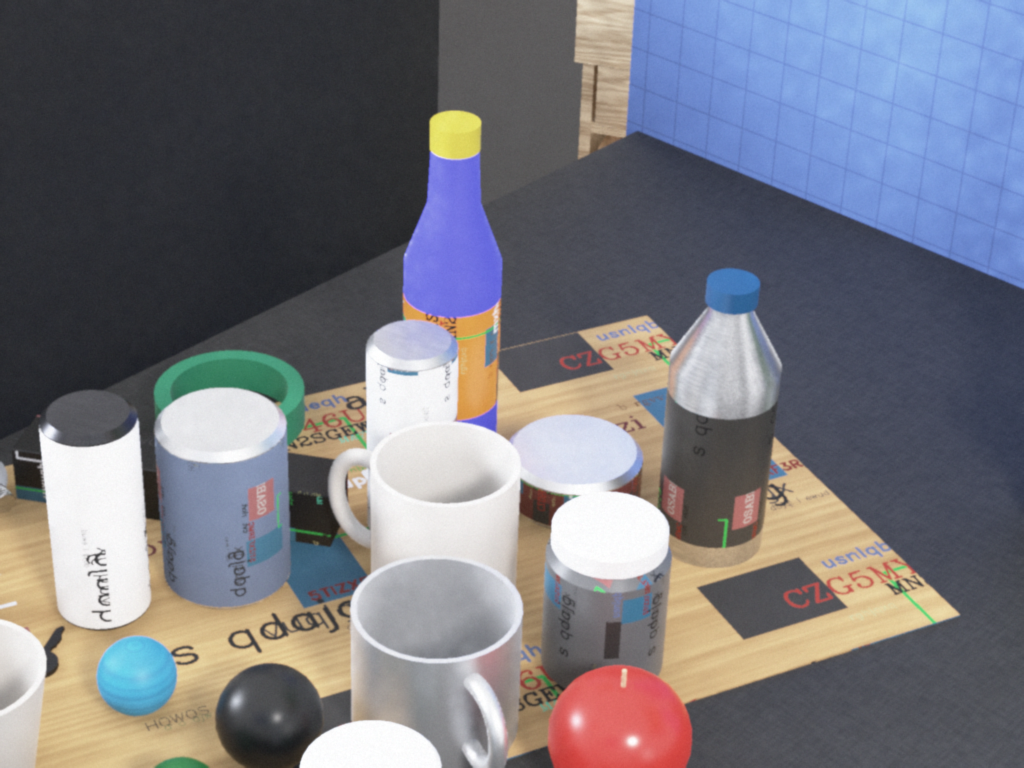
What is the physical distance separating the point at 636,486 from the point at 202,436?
0.28 metres

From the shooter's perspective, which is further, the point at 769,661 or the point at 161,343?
the point at 161,343

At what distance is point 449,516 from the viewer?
119.2 cm

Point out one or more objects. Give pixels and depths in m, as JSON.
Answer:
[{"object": "jar", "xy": [605, 587], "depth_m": 1.158}, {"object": "bottle", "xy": [720, 428], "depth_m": 1.254}]

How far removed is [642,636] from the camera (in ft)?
3.87

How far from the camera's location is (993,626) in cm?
127.1

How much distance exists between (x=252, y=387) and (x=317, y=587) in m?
0.22

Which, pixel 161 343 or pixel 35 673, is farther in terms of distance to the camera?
pixel 161 343

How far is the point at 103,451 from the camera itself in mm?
1172

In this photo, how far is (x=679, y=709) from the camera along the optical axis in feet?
3.66

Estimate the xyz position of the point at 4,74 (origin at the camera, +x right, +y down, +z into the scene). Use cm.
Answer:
(-37.3, -22.8, 160.6)

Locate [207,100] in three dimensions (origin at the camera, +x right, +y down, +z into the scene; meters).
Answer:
(-0.247, -0.230, 1.773)

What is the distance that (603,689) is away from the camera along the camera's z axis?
1.11 metres

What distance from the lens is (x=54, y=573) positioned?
1236mm

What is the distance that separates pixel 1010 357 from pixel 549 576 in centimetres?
49.2

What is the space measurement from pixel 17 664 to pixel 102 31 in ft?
2.22

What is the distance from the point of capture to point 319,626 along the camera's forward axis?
1250mm

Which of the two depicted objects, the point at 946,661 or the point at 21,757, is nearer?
the point at 21,757
